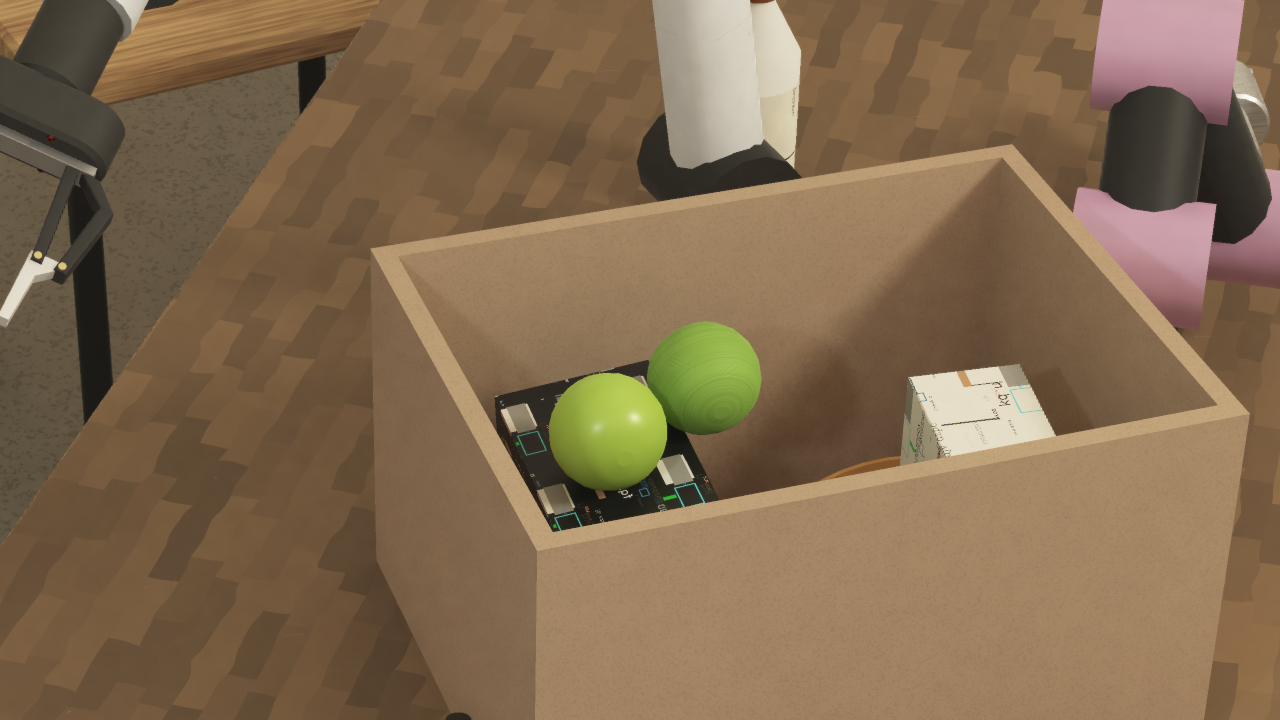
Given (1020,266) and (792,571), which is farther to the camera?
(1020,266)

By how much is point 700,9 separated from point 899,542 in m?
0.400

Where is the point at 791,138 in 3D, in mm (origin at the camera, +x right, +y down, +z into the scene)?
(104, -152, 2369)

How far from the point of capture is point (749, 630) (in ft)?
5.900

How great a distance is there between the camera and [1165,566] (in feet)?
6.163

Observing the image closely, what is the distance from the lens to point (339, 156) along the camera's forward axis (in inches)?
97.41

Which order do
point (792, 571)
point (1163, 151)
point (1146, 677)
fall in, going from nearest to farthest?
point (792, 571), point (1146, 677), point (1163, 151)

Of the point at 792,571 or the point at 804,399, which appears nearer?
the point at 792,571

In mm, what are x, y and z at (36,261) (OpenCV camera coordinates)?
(-342, -56, 1955)

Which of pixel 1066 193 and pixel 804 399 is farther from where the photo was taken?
pixel 1066 193

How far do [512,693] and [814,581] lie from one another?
0.170m

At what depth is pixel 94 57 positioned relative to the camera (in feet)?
6.597

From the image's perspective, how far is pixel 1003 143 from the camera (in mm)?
2515

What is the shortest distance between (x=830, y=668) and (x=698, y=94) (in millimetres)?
413

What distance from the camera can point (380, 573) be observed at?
206.4 cm

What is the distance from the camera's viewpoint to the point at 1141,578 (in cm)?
187.7

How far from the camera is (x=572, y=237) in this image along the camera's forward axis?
1.983 m

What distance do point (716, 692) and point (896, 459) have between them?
280 mm

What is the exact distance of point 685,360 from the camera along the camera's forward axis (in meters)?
1.904

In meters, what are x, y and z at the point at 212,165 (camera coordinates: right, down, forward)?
(-0.453, -0.206, 3.658)

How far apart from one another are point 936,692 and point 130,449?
1.893ft

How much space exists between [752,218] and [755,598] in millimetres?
310

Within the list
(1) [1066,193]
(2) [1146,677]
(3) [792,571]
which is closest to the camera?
(3) [792,571]
